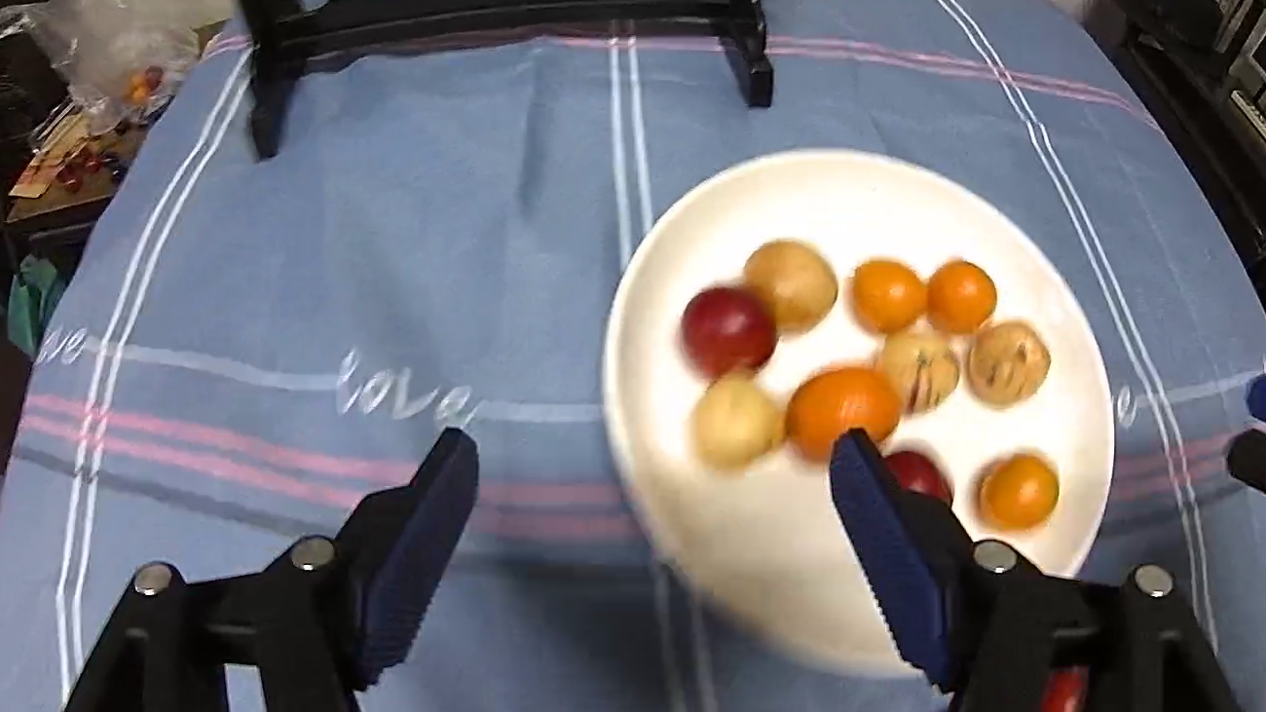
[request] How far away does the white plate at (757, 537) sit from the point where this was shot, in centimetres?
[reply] 22.2 cm
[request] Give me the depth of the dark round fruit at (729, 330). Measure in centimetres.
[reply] 23.4 cm
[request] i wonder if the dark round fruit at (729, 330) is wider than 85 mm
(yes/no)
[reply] no
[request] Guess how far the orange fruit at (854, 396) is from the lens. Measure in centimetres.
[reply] 21.5 cm
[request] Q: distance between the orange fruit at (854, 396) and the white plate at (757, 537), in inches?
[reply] 2.7 in
